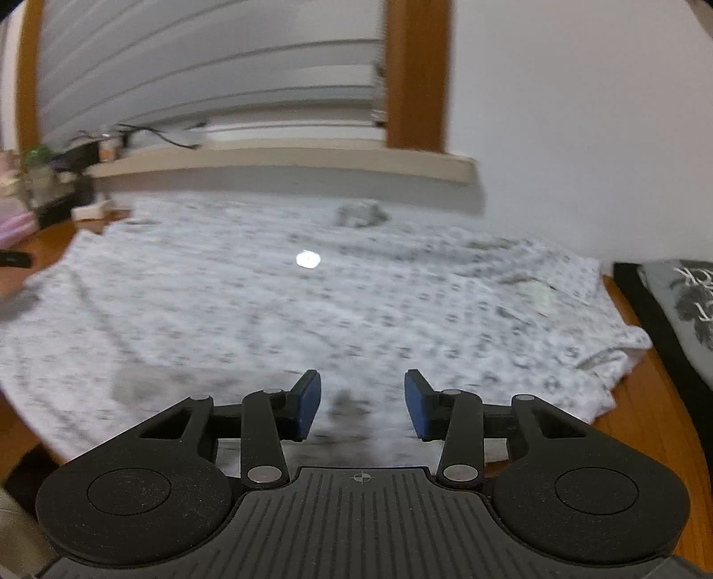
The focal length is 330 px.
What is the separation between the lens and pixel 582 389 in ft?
0.579

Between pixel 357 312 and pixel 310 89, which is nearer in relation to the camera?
pixel 357 312

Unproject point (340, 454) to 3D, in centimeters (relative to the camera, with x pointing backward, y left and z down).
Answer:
(-16.0, 1.2, 8.0)

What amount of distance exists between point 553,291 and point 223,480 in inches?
13.42

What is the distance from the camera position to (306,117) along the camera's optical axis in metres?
0.483

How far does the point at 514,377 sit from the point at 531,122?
30.0cm

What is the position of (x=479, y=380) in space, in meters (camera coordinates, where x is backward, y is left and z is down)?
(-0.203, -0.076, 0.052)

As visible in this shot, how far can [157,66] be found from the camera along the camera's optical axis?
471 mm

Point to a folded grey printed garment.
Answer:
(686, 307)

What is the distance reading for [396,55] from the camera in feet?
1.037

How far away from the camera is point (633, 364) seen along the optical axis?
209 millimetres

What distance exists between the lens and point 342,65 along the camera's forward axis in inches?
16.07

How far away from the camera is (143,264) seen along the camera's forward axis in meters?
0.328

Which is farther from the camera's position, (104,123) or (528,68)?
(104,123)

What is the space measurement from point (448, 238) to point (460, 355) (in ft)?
0.545

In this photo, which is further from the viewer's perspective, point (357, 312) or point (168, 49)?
point (168, 49)

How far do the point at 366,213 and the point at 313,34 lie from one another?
0.312m

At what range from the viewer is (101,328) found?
0.742 feet
